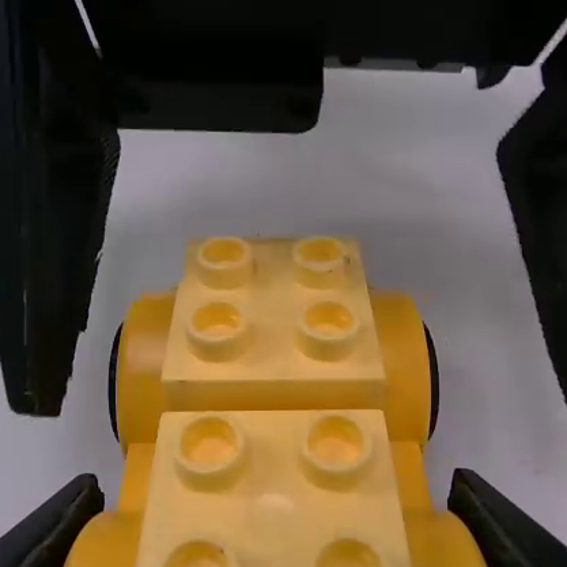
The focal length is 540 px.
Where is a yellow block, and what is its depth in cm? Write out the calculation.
Position in the image: (273, 526)
Opposite edges: (144, 519), (403, 519)
Size in the image = 403 - 144 = 259 px
Actual size: about 3.2 cm
Distance from the camera = focal length * actual size / size in the image = 540 * 3.2 / 259 = 6.7 cm
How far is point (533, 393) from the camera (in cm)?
13.0
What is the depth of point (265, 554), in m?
0.063
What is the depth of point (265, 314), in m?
0.088
